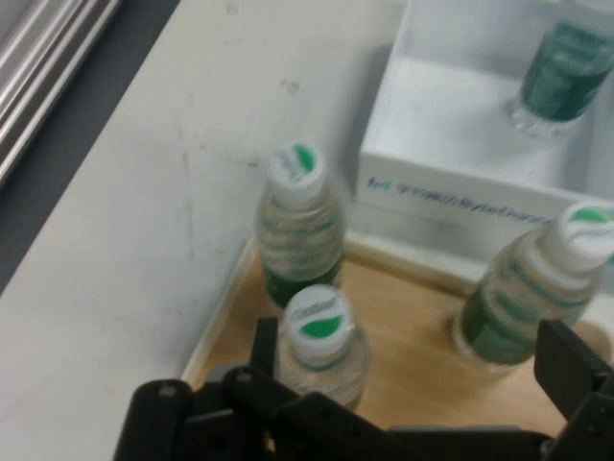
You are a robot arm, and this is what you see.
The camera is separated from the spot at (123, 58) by 60.7 cm.
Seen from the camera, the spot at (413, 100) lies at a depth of 56.1 cm.
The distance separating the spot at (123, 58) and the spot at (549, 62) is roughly 41.1 cm.
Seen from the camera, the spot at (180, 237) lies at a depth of 50.5 cm.
